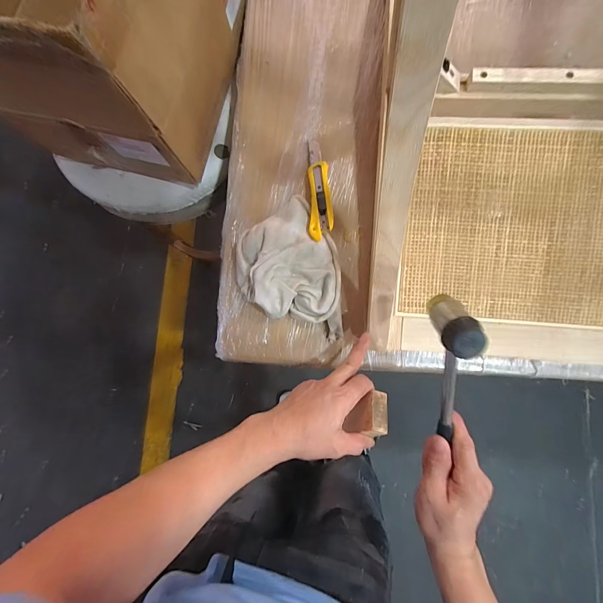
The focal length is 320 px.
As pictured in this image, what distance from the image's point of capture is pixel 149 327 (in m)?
1.396

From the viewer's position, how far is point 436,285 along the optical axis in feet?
1.531

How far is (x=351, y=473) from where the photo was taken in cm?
67.2

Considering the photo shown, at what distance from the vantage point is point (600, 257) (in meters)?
0.443

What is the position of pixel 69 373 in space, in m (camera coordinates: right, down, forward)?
(-0.973, 0.302, 1.338)

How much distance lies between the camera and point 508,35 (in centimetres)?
54.6

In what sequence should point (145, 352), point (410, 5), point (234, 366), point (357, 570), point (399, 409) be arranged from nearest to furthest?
point (410, 5), point (357, 570), point (399, 409), point (234, 366), point (145, 352)

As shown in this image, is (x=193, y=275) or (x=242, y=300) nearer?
(x=242, y=300)

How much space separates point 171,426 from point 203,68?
1.161 m

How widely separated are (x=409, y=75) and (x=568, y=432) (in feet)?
4.517

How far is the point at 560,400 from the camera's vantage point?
113.5cm

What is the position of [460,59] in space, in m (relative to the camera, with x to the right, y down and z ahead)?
(0.266, -0.404, 0.532)

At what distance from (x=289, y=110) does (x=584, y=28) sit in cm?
51.7

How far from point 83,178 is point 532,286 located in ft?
2.728

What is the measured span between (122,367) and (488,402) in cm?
148.6

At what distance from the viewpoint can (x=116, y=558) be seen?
266 millimetres

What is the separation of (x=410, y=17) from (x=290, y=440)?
393 mm

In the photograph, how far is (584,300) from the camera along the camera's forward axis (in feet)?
1.480

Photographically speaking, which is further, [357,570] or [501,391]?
[501,391]

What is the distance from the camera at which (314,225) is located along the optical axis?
0.496 metres

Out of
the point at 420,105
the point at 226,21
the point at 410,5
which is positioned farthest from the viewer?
the point at 226,21

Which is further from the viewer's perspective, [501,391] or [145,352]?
[145,352]

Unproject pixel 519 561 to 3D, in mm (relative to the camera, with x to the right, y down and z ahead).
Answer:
(758, 904, 1110)
